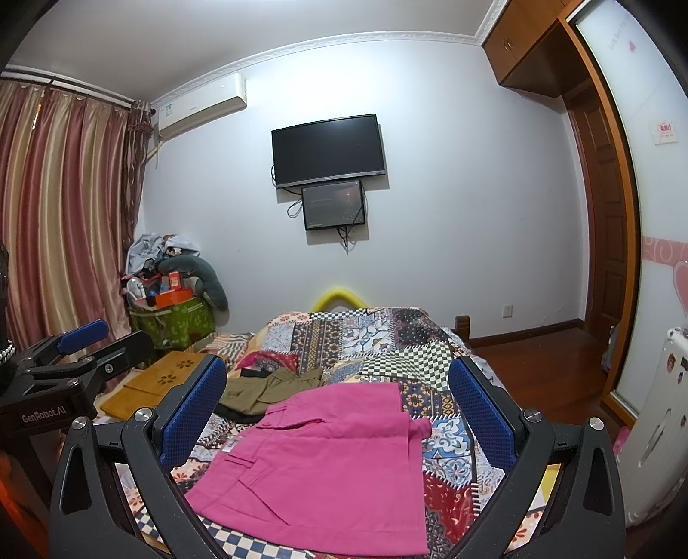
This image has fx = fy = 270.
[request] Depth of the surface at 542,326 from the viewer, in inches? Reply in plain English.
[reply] From the viewpoint of this photo, the surface at 542,326 is 66.4in away.
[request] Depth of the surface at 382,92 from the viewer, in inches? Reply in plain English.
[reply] From the viewpoint of this photo, the surface at 382,92 is 59.2in away.
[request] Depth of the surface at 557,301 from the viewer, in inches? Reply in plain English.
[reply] From the viewpoint of this photo, the surface at 557,301 is 64.1in away.
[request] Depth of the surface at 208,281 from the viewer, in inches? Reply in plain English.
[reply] From the viewpoint of this photo, the surface at 208,281 is 70.4in away.
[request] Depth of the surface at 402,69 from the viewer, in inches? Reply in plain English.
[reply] From the viewpoint of this photo, the surface at 402,69 is 56.6in away.
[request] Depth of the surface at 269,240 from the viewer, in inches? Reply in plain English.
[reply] From the viewpoint of this photo, the surface at 269,240 is 71.4in away.
